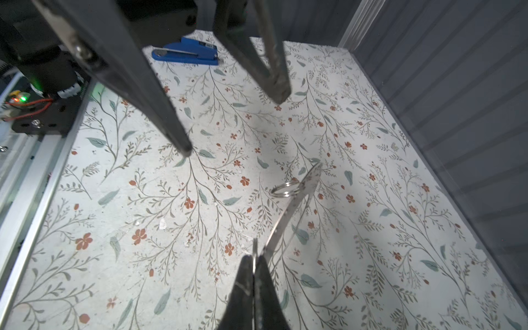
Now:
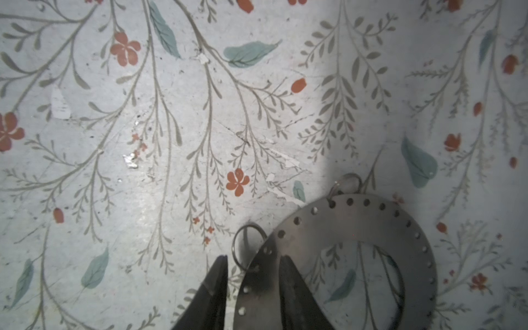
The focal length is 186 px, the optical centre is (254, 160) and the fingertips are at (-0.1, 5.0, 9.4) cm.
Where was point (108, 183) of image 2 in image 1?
[176, 254]
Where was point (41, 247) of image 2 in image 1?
[139, 291]
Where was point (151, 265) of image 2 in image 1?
[189, 296]
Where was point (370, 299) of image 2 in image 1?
[298, 307]
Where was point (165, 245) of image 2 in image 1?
[197, 284]
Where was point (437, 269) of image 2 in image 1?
[326, 286]
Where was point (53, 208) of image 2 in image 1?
[149, 269]
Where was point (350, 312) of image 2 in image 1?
[291, 318]
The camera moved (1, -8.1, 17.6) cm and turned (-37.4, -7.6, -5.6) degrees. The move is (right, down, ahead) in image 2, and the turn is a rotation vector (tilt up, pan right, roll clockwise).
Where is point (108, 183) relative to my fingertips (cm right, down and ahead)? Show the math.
Same point in image 1: (176, 254)
Lens distortion: small
With the camera's turn undone = (176, 254) rotated by (37.4, 7.6, 5.6) degrees = (207, 118)
Disparity in x = 207 - 108 = 99 px
Pixels from centre = 207 - 254 = -47 px
Depth = (focal length * move right - pixels from centre * move ahead) / disparity = (186 * 1 - (-47) * 17.6) / 99 = (186 - (-827.2)) / 99 = 1013.2 / 99 = 10.2 cm
Right of the camera = (x - centre x) * depth / focal length = (108 - 254) * 10.2 / 186 = -8.0 cm
Down from the camera = (y - centre y) * depth / focal length = (183 - 160) * 10.2 / 186 = 1.3 cm
From the fingertips = (right, down, depth) - fingertips = (-8.0, 1.3, 10.2) - (-0.1, 5.0, 9.4) = (-7.9, -3.7, 0.8) cm
If I closed now, would that point be between the fingertips? no
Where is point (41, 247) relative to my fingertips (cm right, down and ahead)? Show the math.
Same point in image 1: (139, 291)
Lens distortion: small
With the camera's turn undone = (139, 291) rotated by (37.4, 7.6, 5.6) degrees = (182, 142)
Disparity in x = 182 - 41 = 141 px
Pixels from centre = 182 - 254 = -72 px
Depth = (focal length * move right - pixels from centre * move ahead) / disparity = (186 * 1 - (-72) * 17.6) / 141 = (186 - (-1267.2)) / 141 = 1453.2 / 141 = 10.3 cm
Right of the camera ≈ -11.9 cm
Down from the camera ≈ 4.6 cm
From the fingertips = (right, down, depth) - fingertips = (-11.9, 4.6, 10.3) - (-0.1, 5.0, 9.4) = (-11.8, -0.4, 0.9) cm
If I closed now, would that point be between the fingertips? no
